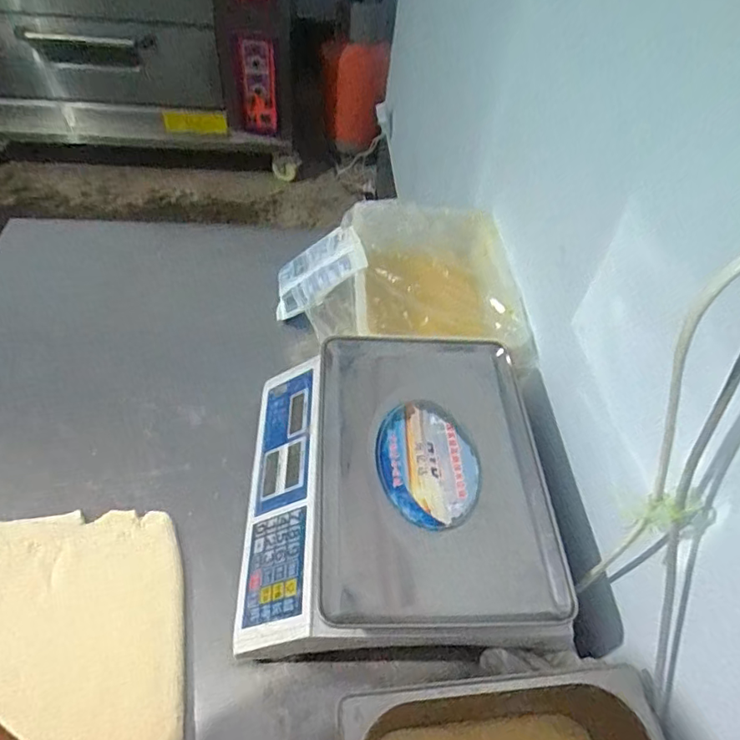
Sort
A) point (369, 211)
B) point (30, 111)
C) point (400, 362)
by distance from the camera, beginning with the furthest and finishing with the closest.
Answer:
point (30, 111), point (369, 211), point (400, 362)

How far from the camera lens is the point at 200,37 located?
207.9cm

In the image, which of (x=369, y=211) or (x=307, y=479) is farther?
(x=369, y=211)

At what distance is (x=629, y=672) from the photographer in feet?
1.54

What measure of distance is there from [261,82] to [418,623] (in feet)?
7.38

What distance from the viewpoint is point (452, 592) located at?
0.48 meters

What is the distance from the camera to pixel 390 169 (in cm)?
230.2

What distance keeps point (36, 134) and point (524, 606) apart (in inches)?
107.78

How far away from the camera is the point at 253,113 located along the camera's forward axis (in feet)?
7.60

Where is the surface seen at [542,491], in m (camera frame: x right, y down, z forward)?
(0.184, 0.129, 0.575)

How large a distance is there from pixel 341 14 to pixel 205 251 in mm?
1645

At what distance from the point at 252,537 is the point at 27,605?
0.23 m

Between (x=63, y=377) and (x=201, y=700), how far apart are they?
492 millimetres

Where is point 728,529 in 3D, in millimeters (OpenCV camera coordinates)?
(263, 117, 396)

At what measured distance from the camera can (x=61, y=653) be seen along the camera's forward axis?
50.9 centimetres

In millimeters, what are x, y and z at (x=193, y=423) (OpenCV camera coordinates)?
(-236, 71, 723)

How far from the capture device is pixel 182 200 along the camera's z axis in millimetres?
2470

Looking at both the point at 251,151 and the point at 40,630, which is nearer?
the point at 40,630

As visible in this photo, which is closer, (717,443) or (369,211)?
(717,443)

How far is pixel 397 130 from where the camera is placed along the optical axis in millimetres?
2117

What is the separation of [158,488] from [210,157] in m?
2.18

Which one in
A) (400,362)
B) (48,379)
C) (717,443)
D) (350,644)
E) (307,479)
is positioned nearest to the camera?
(717,443)

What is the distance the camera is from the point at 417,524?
21.13 inches
